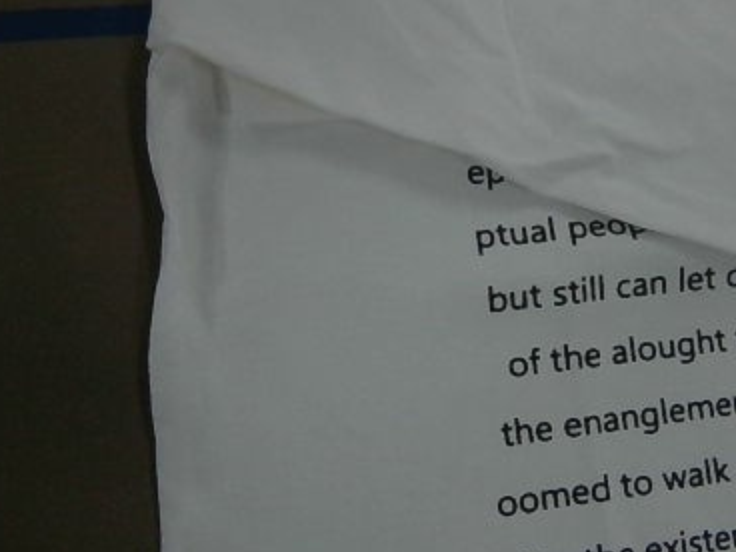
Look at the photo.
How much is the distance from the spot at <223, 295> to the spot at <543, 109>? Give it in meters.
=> 0.126 m
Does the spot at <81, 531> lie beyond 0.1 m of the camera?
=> Yes
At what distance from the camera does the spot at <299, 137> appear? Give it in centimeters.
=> 30.9 cm
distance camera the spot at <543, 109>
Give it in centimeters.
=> 32.1 cm
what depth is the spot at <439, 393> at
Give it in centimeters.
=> 30.4 cm
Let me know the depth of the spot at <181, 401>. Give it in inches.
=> 11.5 in
